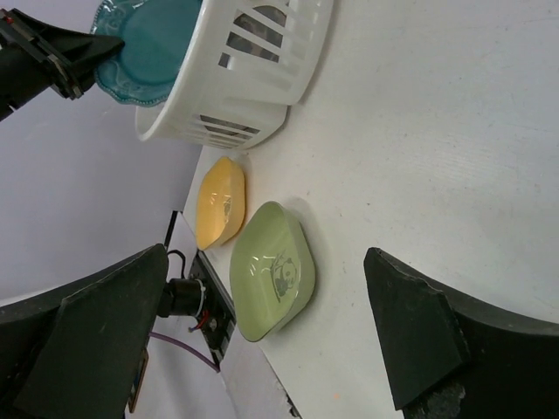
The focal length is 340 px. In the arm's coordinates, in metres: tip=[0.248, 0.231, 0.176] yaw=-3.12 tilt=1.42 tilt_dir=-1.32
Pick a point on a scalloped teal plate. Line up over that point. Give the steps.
Scalloped teal plate: at (155, 28)
Where the gripper would land: (466, 291)
Error right in the image ≈ -0.237 m
Error up in the image ≈ 0.366 m
Image right, in the arm's axes = (cos(yaw), sin(yaw)) = (cos(-3.12), sin(-3.12)) = (-1.000, -0.022)
Image up, in the arm's axes = (-sin(yaw), cos(yaw)) = (0.022, -1.000)
Move = error right × image right + error up × image up = -0.237 × (-1.000, -0.022) + 0.366 × (0.022, -1.000) = (0.245, -0.361) m
New position = tip + move = (0.248, 0.231) + (0.245, -0.361) = (0.493, -0.130) m
Distance to move = √(0.245² + (-0.361)²) = 0.436 m
Lined up before the move (within 0.02 m)? 0.436 ≥ 0.02, so no
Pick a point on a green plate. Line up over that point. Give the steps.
Green plate: at (272, 266)
Where the gripper would land: (466, 291)
Error right in the image ≈ -0.238 m
Error up in the image ≈ 0.067 m
Image right, in the arm's axes = (cos(yaw), sin(yaw)) = (cos(-3.12), sin(-3.12)) = (-1.000, -0.022)
Image up, in the arm's axes = (-sin(yaw), cos(yaw)) = (0.022, -1.000)
Move = error right × image right + error up × image up = -0.238 × (-1.000, -0.022) + 0.067 × (0.022, -1.000) = (0.239, -0.062) m
New position = tip + move = (0.248, 0.231) + (0.239, -0.062) = (0.487, 0.169) m
Distance to move = √(0.239² + (-0.062)²) = 0.247 m
Lined up before the move (within 0.02 m)? 0.247 ≥ 0.02, so no
